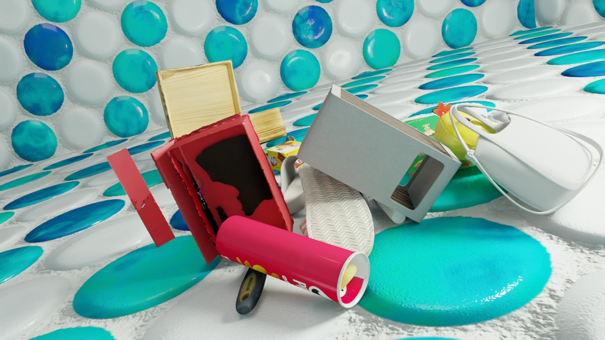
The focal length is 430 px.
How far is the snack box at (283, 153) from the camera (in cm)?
117.8
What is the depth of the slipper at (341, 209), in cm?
72.2
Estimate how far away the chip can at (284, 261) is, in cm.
59.5
